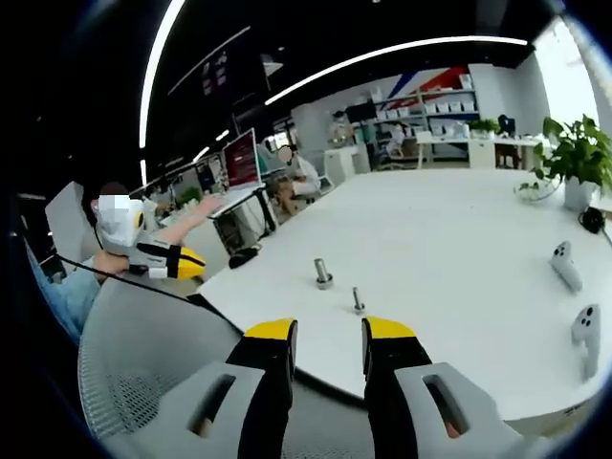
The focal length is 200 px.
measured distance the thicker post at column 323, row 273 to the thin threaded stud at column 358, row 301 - 4.2 in
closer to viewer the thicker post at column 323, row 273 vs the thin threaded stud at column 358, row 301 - the thin threaded stud
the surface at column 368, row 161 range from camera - 161.6 in
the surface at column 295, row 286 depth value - 18.0 in
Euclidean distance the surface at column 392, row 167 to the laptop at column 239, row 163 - 158.5 in
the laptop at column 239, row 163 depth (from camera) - 34.4 in
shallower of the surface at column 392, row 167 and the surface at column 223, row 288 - the surface at column 223, row 288
